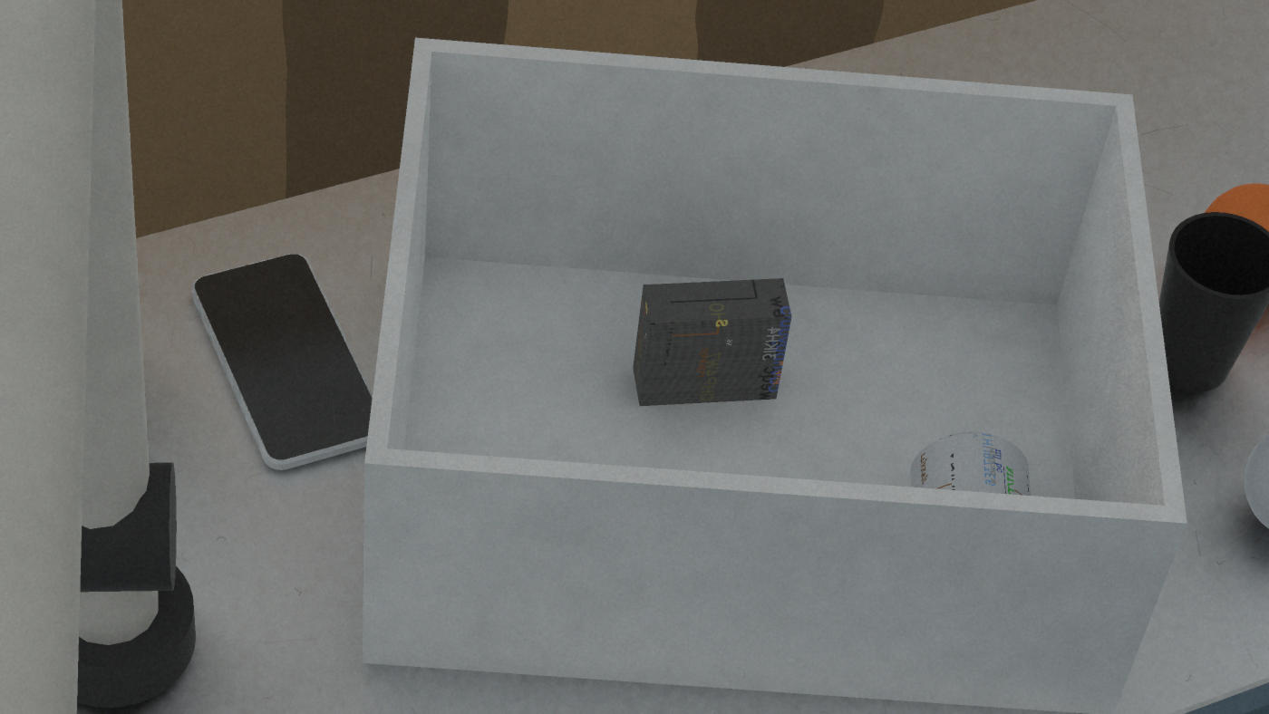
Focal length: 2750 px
As far as I can tell, the spot at pixel (696, 699) is 1.45 meters from the camera.
The distance of the cup @ (1203, 313) from the box @ (711, 342) is about 0.28 meters.
The phone @ (285, 360) appears at a camera distance of 1.57 meters.
The camera depth at the spot at pixel (284, 458) is 1.52 meters.
The range from the camera to the cup @ (1203, 313) is 1.56 meters.
